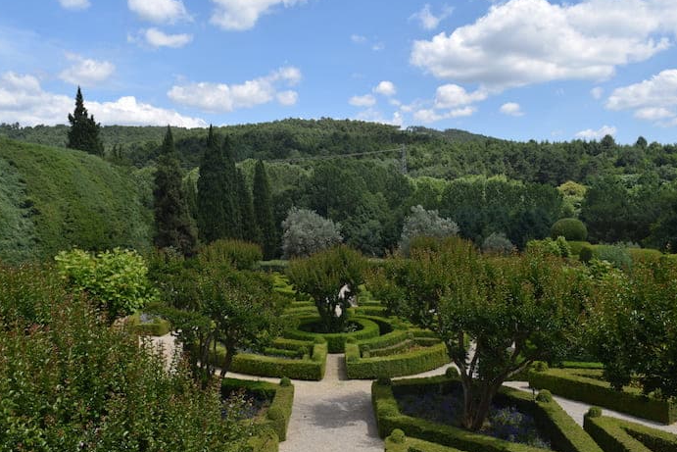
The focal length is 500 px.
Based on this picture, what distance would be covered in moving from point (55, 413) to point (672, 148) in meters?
95.2

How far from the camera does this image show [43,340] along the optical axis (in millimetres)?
6713

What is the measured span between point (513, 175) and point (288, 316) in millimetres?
71236

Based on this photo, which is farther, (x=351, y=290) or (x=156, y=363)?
(x=351, y=290)

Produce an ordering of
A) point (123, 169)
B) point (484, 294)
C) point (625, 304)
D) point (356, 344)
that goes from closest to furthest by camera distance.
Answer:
point (625, 304) < point (484, 294) < point (356, 344) < point (123, 169)

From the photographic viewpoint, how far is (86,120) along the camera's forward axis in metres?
39.7

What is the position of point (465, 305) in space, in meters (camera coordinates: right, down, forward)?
(2.77, 1.72, 10.92)

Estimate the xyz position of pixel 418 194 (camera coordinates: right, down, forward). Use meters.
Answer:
(8.69, -3.40, 54.14)

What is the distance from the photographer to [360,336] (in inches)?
775

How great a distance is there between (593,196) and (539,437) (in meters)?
45.9

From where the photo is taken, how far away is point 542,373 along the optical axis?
1583cm

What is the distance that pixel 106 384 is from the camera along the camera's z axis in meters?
6.23

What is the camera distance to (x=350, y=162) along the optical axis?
2658 inches

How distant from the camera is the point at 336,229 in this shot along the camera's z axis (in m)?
47.5

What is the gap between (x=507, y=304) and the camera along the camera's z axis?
1071cm

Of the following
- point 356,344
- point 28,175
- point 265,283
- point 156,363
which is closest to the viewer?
point 156,363

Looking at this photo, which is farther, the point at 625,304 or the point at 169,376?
the point at 625,304

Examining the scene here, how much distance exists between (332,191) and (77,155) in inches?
1187

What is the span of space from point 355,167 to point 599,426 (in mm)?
53794

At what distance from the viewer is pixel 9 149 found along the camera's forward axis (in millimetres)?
22427

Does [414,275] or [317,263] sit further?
[317,263]

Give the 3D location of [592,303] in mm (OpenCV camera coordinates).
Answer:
(5343, 1629, 10641)

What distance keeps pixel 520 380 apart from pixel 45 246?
19265 millimetres
